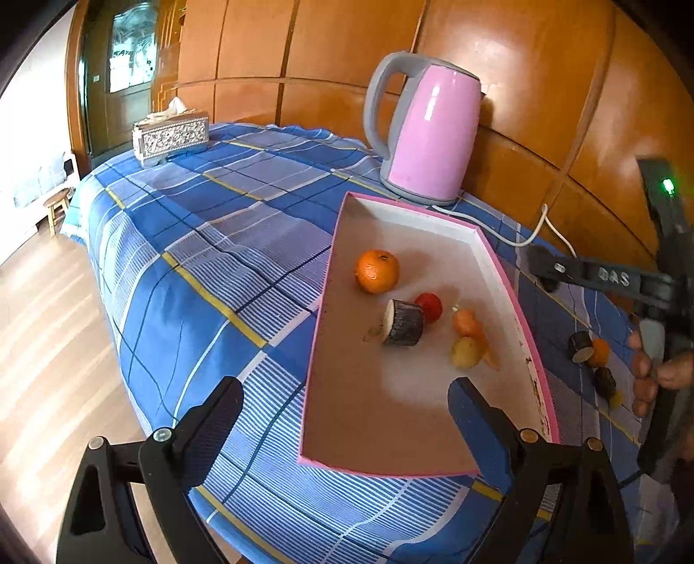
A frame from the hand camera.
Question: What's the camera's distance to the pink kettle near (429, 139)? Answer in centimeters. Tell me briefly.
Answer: Looks like 33.0 cm.

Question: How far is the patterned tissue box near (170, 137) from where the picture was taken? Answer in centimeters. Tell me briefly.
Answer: Roughly 38.5 cm from the viewpoint.

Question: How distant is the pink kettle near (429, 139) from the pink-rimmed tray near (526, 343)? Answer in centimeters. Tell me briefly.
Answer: Around 31.2 cm.

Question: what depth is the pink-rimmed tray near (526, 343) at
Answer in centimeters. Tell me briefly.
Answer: Roughly 20.0 cm.

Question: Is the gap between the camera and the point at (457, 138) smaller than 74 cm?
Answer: yep

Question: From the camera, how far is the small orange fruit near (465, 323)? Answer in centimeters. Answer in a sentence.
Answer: It's 21.1 cm away.

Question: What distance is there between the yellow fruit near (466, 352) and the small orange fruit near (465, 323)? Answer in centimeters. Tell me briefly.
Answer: About 3.3 cm, straight-line.

